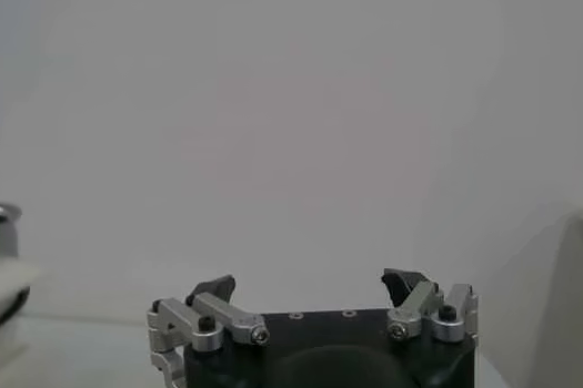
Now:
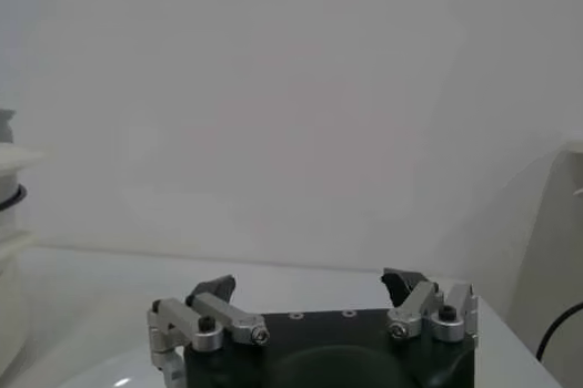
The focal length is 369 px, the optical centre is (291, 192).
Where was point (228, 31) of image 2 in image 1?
[232, 106]
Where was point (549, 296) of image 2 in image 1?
[569, 367]
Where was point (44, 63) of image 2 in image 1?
[53, 139]
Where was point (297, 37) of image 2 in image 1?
[300, 111]
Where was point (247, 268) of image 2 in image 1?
hidden
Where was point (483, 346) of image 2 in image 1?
out of view
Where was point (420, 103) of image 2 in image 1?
[425, 173]
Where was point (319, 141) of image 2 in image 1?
[324, 211]
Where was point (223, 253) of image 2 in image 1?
hidden
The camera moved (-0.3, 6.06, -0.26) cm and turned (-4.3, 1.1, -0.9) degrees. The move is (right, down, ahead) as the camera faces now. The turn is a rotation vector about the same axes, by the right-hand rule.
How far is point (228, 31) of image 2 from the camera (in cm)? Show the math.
Same point in image 1: (232, 106)
Lens distortion: small
With the camera's turn undone = (232, 106) rotated by (4.3, -1.1, 0.9) degrees = (225, 75)
Disparity in y = 75 − 31 = 44 px
Pixels from centre = 75 − 192 = -117 px
Depth = (focal length × move down − pixels from centre × move ahead) / disparity = (369 × 6.06 − (-117) × (-0.26)) / 44 = (2236.14 − 30.42) / 44 = 2205.72 / 44 = 50.1 cm
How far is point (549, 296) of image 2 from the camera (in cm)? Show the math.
Same point in image 1: (569, 367)
Lens distortion: small
With the camera's turn undone = (569, 367) rotated by (4.3, -1.1, 0.9) degrees = (547, 336)
Disparity in y = 336 − 296 = 40 px
Pixels from centre = 336 − 192 = 144 px
Depth = (focal length × move down − pixels from centre × move ahead) / disparity = (369 × 6.06 − 144 × (-0.26)) / 40 = (2236.14 − (-37.44)) / 40 = 2273.58 / 40 = 56.8 cm
